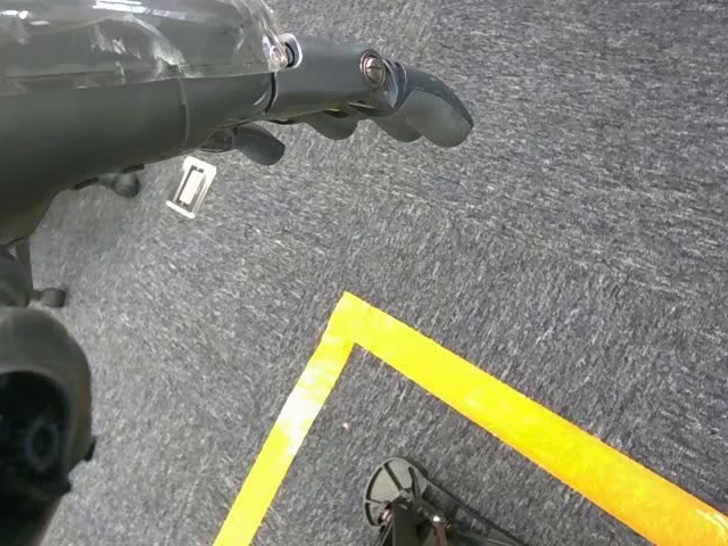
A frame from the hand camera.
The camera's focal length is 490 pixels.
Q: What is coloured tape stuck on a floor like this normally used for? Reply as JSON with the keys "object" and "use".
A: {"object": "floor tape", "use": "marking out an area or boundary on the floor"}
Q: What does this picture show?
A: A dark robotic hand reaches over a grey carpeted floor marked with a corner of yellow tape, with a small whitish rectangular item lying nearby and part of a black device at the bottom.
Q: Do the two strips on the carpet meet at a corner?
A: Yes, they do.
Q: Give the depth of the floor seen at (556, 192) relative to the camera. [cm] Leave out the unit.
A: 59.3
